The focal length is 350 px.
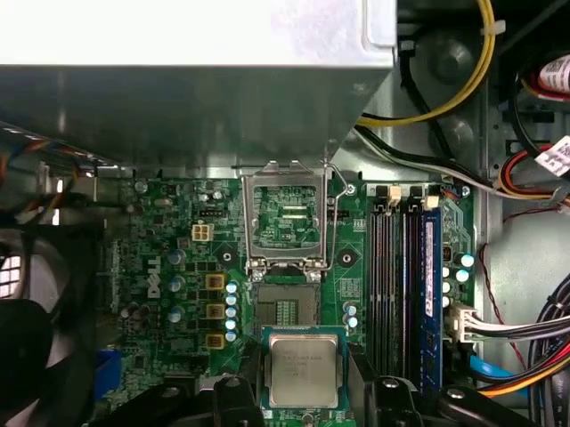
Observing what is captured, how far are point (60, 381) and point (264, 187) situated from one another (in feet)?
0.474

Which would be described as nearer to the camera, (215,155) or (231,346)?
(215,155)

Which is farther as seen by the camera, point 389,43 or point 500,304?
point 500,304

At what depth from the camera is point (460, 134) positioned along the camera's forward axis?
0.235 meters

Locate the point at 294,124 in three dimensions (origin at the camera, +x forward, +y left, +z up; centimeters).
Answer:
(13.2, -0.3, 3.5)

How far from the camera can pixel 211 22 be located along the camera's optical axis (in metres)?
0.082

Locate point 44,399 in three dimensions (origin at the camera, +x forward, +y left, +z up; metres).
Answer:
(0.148, 0.102, -0.077)

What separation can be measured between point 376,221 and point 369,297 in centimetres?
4.8

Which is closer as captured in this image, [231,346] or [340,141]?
[340,141]

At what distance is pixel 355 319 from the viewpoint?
21.3cm

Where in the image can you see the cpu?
(303, 368)

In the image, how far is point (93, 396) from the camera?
169 mm

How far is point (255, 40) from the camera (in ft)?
0.270

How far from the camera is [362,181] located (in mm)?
223

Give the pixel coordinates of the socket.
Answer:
(282, 306)

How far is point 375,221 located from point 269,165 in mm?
75

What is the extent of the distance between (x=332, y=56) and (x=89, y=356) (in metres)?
0.173

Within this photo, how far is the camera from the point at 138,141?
16.2cm

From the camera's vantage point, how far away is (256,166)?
22.7cm
